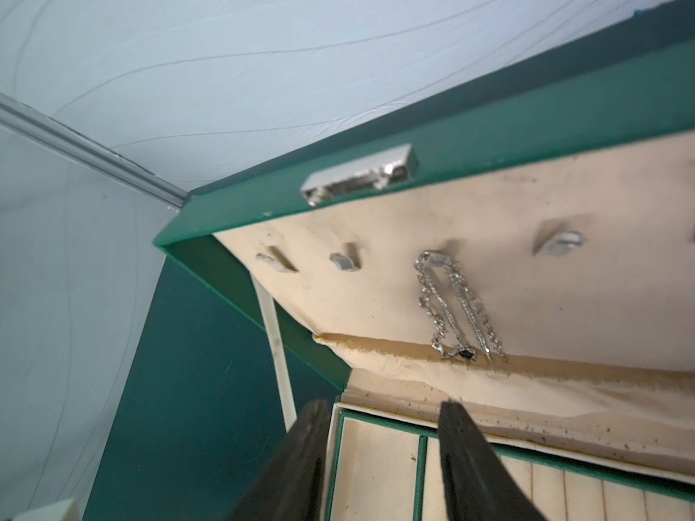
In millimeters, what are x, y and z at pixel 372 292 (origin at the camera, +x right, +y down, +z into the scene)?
(14, 15, 151)

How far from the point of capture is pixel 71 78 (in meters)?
0.402

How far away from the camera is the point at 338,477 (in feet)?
0.728

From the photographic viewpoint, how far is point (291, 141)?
0.475 metres

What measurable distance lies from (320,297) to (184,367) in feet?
1.218

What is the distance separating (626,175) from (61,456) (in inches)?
27.90

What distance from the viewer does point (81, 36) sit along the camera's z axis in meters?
0.348

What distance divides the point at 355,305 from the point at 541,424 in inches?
5.13

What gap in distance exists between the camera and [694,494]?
12.5 cm

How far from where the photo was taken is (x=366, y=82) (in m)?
0.364

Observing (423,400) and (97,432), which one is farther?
(97,432)

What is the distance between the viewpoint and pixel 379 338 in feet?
0.622

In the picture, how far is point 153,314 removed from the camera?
548mm

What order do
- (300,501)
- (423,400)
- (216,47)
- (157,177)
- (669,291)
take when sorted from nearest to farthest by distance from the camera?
(300,501) < (669,291) < (423,400) < (216,47) < (157,177)

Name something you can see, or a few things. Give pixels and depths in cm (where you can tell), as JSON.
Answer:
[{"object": "hook", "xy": [440, 259], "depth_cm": 11.9}, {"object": "jewelry chain", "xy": [472, 321]}, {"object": "jewelry box", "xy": [493, 148]}]

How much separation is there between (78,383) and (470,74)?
712 millimetres

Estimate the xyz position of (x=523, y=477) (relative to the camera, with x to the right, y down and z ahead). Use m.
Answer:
(0.103, 0.119, 0.164)

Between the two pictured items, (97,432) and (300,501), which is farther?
(97,432)
